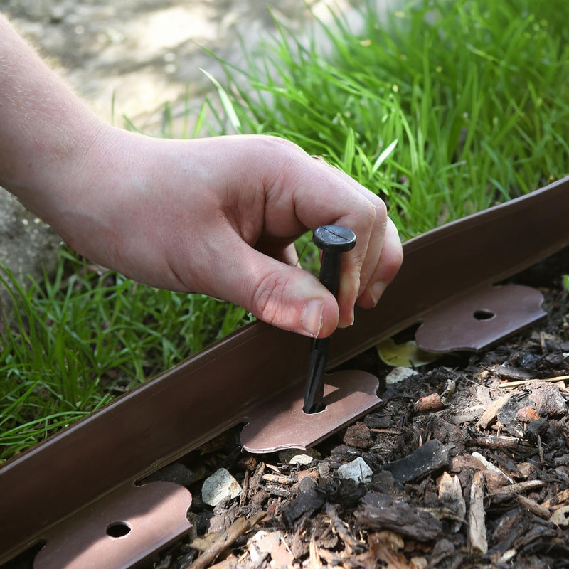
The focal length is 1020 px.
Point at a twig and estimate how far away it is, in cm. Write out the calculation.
Location: (517, 488)
Edges: (488, 494), (544, 482)
Apparent size = √((544 − 488)² + (494 − 482)²) = 57 px
Physical size ≈ 2.9 cm
Distance from the camera = focal length × physical size ÷ apparent size = 1020 × 2.9 ÷ 57 = 51.9 cm
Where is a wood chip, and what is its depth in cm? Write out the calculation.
Location: (397, 517)
Edges: (360, 505), (442, 531)
Apparent size = √((442 − 360)² + (531 − 505)²) = 86 px
Physical size ≈ 4.1 cm
Distance from the camera = focal length × physical size ÷ apparent size = 1020 × 4.1 ÷ 86 = 48.6 cm
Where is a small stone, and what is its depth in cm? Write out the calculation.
Location: (299, 456)
Edges: (279, 456), (321, 455)
Apparent size = √((321 − 279)² + (456 − 455)²) = 42 px
Physical size ≈ 2.3 cm
Distance from the camera = focal length × physical size ÷ apparent size = 1020 × 2.3 ÷ 42 = 55.9 cm
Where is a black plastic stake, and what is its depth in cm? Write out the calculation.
Location: (331, 281)
Edges: (311, 412), (336, 225)
Apparent size = √((336 − 311)² + (412 − 225)²) = 189 px
Physical size ≈ 9.9 cm
Distance from the camera = focal length × physical size ÷ apparent size = 1020 × 9.9 ÷ 189 = 53.4 cm
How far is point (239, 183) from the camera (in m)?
0.55
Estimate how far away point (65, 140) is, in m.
0.56
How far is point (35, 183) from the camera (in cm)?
57.1
